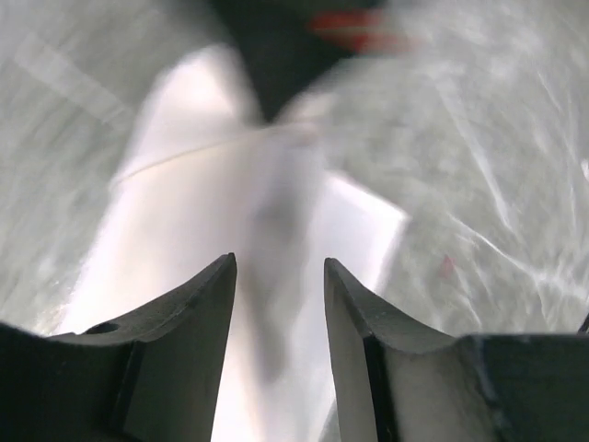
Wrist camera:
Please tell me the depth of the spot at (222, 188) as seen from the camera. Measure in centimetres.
About 20.0 cm.
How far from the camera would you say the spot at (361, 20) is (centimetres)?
About 10.8 cm.
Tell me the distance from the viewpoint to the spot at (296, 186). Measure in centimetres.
About 21.0 cm.
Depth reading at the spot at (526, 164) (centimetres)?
About 24.9 cm.
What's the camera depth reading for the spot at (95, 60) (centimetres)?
About 18.2 cm.
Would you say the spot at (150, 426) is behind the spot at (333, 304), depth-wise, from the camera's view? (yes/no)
No.
